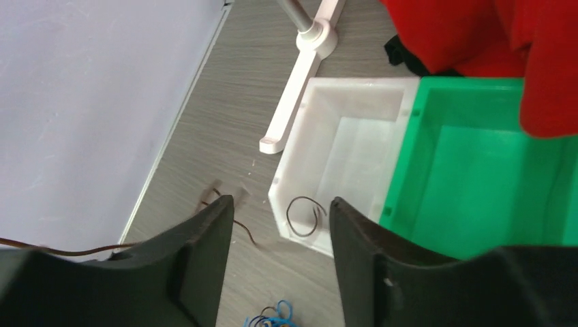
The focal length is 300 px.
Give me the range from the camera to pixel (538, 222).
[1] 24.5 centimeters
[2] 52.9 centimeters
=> 1
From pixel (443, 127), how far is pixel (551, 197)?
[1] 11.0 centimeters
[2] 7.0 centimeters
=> 1
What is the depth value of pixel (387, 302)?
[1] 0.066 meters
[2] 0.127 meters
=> 1
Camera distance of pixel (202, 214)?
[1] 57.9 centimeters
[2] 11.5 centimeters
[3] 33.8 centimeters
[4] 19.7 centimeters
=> 2
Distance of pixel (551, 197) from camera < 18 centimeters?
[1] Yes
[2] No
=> 2
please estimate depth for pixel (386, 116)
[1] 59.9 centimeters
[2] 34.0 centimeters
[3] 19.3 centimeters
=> 2
